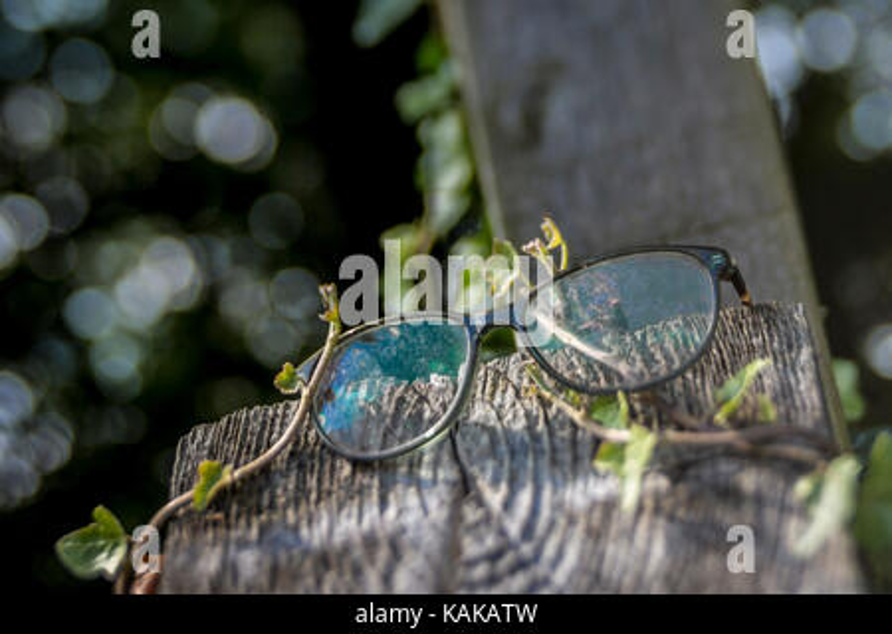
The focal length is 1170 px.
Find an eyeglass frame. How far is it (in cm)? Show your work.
Location: (516, 325)
Endpoints: (314, 421), (738, 270)
Apparent size = sqrt((738 - 314)^2 + (421 - 270)^2) = 450 px
True size ≈ 13.9 cm
Depth = focal length * true size / apparent size = 1170 * 13.9 / 450 = 36.1 cm
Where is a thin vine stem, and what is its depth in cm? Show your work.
Location: (266, 454)
Endpoints: (119, 593), (337, 312)
Apparent size = sqrt((337 - 119)^2 + (593 - 312)^2) = 356 px
True size ≈ 10.3 cm
Depth = focal length * true size / apparent size = 1170 * 10.3 / 356 = 33.9 cm
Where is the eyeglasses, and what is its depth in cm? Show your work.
Location: (554, 329)
Endpoints: (312, 409), (740, 282)
Apparent size = sqrt((740 - 312)^2 + (409 - 282)^2) = 446 px
True size ≈ 13.8 cm
Depth = focal length * true size / apparent size = 1170 * 13.8 / 446 = 36.2 cm
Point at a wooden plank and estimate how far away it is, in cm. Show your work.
Location: (512, 502)
Endpoints: (167, 537), (797, 472)
Apparent size = sqrt((797 - 167)^2 + (537 - 472)^2) = 633 px
True size ≈ 17.2 cm
Depth = focal length * true size / apparent size = 1170 * 17.2 / 633 = 31.8 cm
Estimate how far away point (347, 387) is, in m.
0.363
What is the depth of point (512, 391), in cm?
35.4
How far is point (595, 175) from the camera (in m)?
0.479
